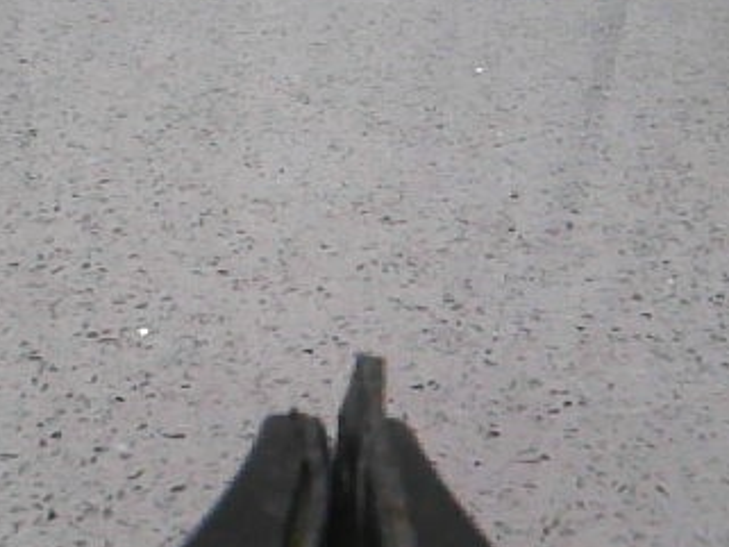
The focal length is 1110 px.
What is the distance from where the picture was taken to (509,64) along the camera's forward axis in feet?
1.315

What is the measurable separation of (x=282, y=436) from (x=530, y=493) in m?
0.105

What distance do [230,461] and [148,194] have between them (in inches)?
4.34

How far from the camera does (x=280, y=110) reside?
0.353 m

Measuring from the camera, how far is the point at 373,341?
24.7 centimetres

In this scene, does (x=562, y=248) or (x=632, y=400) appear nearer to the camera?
(x=632, y=400)

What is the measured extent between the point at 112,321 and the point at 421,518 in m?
0.164

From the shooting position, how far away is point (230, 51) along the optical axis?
0.395m

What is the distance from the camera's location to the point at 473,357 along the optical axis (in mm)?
245

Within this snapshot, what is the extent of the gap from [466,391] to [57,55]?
21.7 centimetres

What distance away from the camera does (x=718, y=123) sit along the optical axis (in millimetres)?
366

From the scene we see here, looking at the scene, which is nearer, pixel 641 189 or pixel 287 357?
pixel 287 357

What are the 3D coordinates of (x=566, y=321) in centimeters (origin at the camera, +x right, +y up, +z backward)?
(4.7, -1.1, -26.0)

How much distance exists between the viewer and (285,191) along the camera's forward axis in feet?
1.001

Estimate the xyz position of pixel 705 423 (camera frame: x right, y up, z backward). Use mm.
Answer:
(70, -31, -231)

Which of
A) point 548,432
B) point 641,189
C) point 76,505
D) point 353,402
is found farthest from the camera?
point 641,189

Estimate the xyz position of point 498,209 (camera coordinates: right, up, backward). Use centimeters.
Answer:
(3.7, 1.7, -30.5)

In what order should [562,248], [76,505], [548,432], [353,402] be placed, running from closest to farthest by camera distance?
1. [353,402]
2. [76,505]
3. [548,432]
4. [562,248]

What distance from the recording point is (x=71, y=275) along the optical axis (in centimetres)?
26.2

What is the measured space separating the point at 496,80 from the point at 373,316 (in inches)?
6.22

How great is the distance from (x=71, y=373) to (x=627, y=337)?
0.124 metres

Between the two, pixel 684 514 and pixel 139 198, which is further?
pixel 139 198

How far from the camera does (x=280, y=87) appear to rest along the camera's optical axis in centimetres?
36.9
